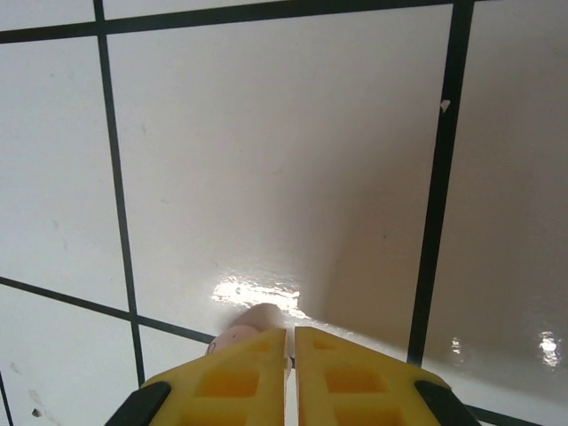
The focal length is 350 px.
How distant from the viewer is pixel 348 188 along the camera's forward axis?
0.295 feet

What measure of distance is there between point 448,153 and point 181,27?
7.7cm

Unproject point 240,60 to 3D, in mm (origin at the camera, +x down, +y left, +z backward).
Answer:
(-41, 11, -92)

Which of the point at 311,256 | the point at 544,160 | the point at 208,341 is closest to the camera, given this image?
the point at 544,160

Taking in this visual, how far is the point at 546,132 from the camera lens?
7.2cm

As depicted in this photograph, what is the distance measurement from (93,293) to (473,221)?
13.6cm

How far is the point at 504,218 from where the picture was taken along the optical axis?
78 mm

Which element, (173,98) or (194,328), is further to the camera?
(194,328)

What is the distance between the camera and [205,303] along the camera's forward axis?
11.8 cm

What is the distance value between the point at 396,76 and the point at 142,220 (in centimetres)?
9.0

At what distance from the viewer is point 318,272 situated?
99 mm

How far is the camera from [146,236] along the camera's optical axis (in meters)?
0.120

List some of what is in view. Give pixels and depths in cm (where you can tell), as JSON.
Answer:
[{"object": "loose pink earbud", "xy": [241, 337]}, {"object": "tiled floor", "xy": [266, 133], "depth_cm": 9.4}]

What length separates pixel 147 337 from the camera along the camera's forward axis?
133 mm

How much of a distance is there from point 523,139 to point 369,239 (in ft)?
0.131

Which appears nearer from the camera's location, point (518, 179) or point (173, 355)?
point (518, 179)

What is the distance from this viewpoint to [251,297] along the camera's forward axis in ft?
0.361

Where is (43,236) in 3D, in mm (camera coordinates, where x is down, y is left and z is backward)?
(8, 98, -141)
